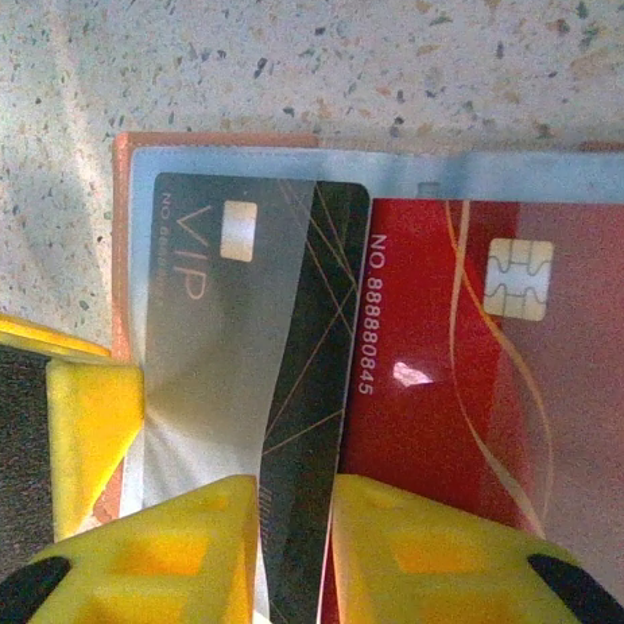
To help someone find the black card at (x=305, y=368), should I tell them to look right of the cloudy sleeve at (x=197, y=435) in the image?
Answer: Yes
If the picture were rotated 270 degrees clockwise, would the black card at (x=305, y=368) appear above or below the cloudy sleeve at (x=197, y=435)?
Answer: Above
